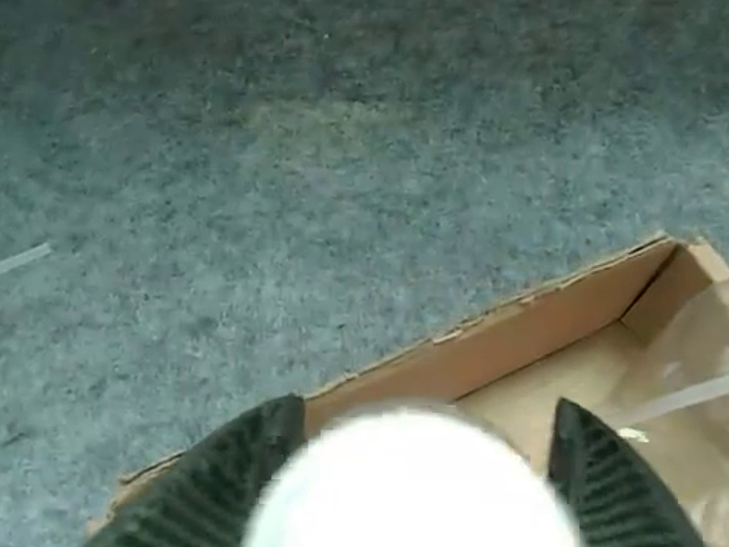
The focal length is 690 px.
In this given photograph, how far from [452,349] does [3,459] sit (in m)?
0.123

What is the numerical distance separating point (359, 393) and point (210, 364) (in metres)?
0.060

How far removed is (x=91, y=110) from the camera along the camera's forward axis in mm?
241

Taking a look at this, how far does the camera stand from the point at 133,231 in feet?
0.720

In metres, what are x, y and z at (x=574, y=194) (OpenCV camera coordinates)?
(0.069, -0.026, 0.228)

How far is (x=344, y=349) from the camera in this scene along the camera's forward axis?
20.2 cm

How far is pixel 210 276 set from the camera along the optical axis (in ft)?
0.698

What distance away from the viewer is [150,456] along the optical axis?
0.187 metres

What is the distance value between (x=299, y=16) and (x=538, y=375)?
160 millimetres

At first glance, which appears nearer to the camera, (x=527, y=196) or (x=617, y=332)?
(x=617, y=332)

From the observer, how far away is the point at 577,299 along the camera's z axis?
0.576ft

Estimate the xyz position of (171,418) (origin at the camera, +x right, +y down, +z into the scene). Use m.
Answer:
(-0.053, 0.040, 0.192)

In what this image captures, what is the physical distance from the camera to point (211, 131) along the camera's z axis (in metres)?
0.238

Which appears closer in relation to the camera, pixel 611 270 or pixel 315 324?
pixel 611 270

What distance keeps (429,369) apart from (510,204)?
0.082 metres

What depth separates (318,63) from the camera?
9.94 inches

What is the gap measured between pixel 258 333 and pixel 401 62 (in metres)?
0.115

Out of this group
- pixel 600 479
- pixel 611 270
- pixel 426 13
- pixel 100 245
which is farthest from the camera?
pixel 426 13

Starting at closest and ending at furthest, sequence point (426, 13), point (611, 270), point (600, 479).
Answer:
point (600, 479) → point (611, 270) → point (426, 13)

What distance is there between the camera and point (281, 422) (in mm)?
107

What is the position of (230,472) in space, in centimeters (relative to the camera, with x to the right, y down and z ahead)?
(-1.9, 2.9, 10.0)

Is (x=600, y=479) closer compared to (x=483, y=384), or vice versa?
(x=600, y=479)

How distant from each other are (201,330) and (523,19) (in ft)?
0.548
